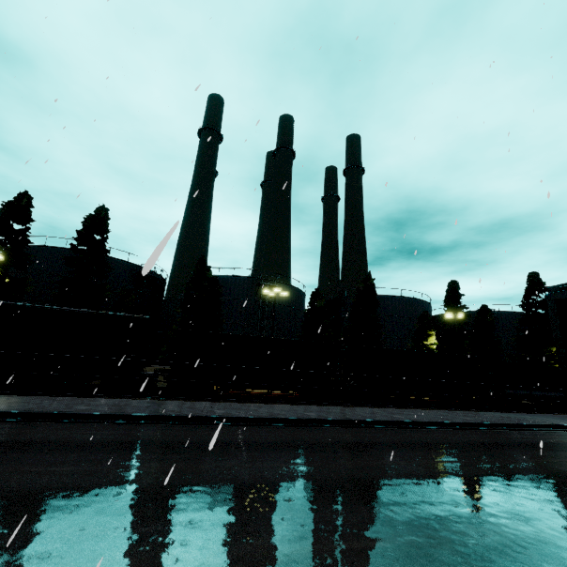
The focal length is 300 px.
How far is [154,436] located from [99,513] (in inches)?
219

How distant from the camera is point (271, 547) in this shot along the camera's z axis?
4.25 metres

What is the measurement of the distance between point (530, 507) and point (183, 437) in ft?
30.4

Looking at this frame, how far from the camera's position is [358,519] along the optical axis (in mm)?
5247

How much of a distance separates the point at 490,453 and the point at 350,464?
19.9 feet

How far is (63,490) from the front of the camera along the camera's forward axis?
18.3 feet

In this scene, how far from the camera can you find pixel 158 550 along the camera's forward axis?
4.01m

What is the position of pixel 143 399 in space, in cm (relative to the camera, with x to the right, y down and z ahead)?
(-844, 703, 1810)

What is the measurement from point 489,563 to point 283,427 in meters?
9.57

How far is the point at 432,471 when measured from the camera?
8.25 meters

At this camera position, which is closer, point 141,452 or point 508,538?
point 508,538

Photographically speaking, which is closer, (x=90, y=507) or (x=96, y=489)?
(x=90, y=507)

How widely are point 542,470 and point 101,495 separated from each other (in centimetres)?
1170

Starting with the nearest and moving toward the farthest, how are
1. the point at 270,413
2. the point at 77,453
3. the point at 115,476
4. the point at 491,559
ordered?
the point at 491,559
the point at 115,476
the point at 77,453
the point at 270,413

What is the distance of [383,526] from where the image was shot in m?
5.08

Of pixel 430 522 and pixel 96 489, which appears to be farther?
pixel 96 489

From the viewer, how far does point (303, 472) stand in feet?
24.5

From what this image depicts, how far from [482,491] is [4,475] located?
1031cm

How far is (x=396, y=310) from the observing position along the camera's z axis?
44004 mm

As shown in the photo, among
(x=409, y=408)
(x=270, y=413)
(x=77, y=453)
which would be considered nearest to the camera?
(x=77, y=453)

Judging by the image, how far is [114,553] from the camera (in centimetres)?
389

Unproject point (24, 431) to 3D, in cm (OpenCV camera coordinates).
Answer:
(-822, 473, 955)

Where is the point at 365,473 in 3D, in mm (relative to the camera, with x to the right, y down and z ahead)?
(2086, 4854, 7707)
